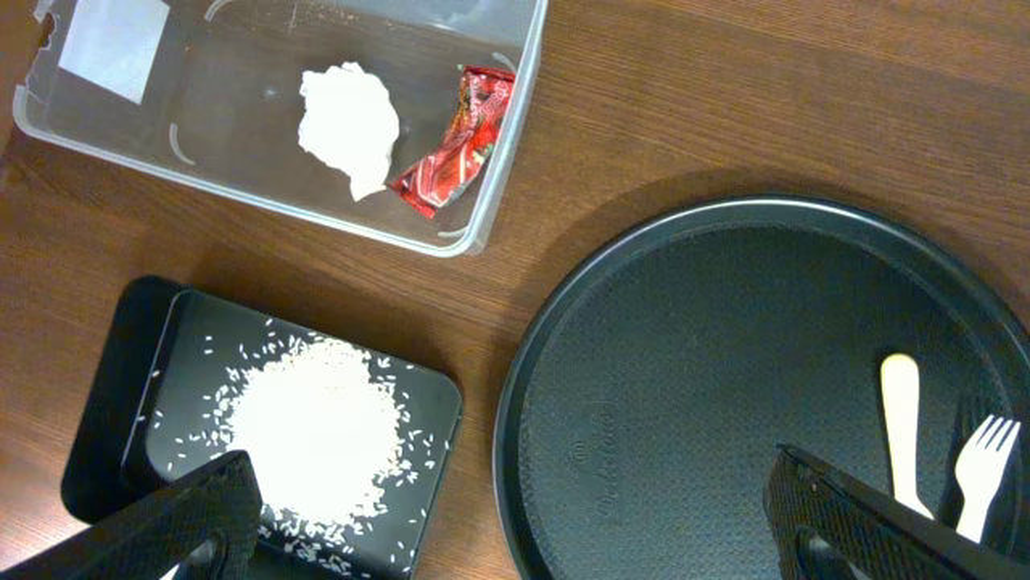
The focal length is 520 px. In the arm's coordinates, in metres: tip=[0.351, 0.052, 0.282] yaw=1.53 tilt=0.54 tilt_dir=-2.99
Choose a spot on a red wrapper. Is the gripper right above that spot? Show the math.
Red wrapper: at (438, 178)
Spot straight below the gripper: (561, 368)
Offset right in the image: about -0.088 m
Offset up in the image: about 0.136 m
Image right, in the arm's axes = (cos(yaw), sin(yaw)) = (cos(1.53), sin(1.53)) = (0.041, 0.999)
Image up, in the arm's axes = (-sin(yaw), cos(yaw)) = (-0.999, 0.041)
Move = offset right * image right + offset up * image up = -0.088 * (0.041, 0.999) + 0.136 * (-0.999, 0.041) = (-0.139, -0.082) m
New position = tip + move = (0.351, 0.052) + (-0.139, -0.082) = (0.212, -0.030) m
Length of the move = sqrt((-0.139)^2 + (-0.082)^2) = 0.161 m
Lined up (within 0.02 m)? 0.161 >= 0.02, so no
